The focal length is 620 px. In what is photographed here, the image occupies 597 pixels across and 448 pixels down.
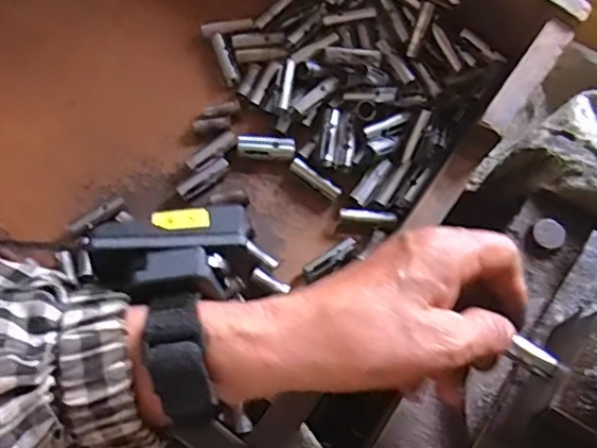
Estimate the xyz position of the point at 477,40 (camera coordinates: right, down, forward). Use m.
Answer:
(0.121, -0.123, 0.417)

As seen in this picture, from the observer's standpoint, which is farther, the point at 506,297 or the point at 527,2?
the point at 527,2

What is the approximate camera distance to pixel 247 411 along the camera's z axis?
0.351 m

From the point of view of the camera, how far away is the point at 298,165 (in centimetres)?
40.5

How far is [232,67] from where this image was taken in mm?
426

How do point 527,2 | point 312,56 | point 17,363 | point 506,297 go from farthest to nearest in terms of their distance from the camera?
point 312,56
point 527,2
point 506,297
point 17,363

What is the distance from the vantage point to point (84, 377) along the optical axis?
23.9cm

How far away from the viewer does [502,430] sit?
315 mm

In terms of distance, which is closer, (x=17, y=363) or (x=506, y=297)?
(x=17, y=363)

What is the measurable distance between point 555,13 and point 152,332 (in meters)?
0.300

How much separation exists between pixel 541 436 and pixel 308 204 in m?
0.193

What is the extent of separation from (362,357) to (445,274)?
5.2 centimetres

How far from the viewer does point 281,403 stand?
326 millimetres

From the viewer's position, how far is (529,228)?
37.5cm

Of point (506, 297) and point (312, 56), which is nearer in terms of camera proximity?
point (506, 297)

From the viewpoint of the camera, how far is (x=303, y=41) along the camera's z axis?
42.0cm

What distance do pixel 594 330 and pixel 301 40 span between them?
0.259 meters

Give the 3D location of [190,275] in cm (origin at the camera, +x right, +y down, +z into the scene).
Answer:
(-4.6, 2.2, 26.1)

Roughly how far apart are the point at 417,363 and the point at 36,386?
0.148 meters

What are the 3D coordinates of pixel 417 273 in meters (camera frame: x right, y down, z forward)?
(0.050, 0.021, 0.260)

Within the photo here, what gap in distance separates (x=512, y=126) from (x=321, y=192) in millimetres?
153

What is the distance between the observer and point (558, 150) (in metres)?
0.380

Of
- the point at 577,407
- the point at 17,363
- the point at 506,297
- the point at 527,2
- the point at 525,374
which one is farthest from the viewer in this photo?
the point at 527,2
